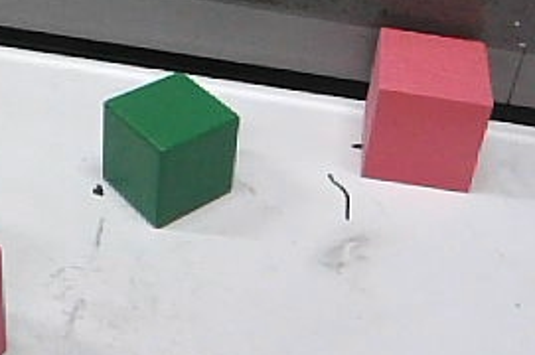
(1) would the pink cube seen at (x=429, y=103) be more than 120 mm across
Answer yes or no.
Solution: no
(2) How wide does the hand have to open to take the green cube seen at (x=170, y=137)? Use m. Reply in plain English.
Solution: The real width of the green cube seen at (x=170, y=137) is roughly 0.073 m.
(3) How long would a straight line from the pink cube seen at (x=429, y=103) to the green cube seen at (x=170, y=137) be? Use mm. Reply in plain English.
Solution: A string stretched from the pink cube seen at (x=429, y=103) to the green cube seen at (x=170, y=137) would measure 131 mm.
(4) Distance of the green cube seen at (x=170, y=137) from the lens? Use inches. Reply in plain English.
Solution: In camera coordinates, the green cube seen at (x=170, y=137) has a depth of 17.8 in.
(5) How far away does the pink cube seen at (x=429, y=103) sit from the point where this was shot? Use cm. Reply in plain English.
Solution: The pink cube seen at (x=429, y=103) appears at a camera distance of 49.0 cm.
